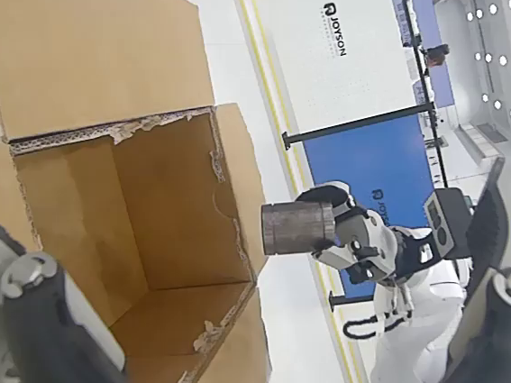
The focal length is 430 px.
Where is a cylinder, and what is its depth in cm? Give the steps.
Pixel: (294, 227)
Edges: (262, 229), (335, 226)
Apparent size = sqrt((335 - 262)^2 + (229 - 226)^2) = 73 px
Real size ≈ 6.9 cm
Depth = focal length * real size / apparent size = 430 * 6.9 / 73 = 40.6 cm
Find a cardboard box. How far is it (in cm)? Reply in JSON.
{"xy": [117, 168], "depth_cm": 55.8}
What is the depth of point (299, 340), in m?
2.844
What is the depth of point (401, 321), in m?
0.504
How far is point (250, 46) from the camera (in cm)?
311.3
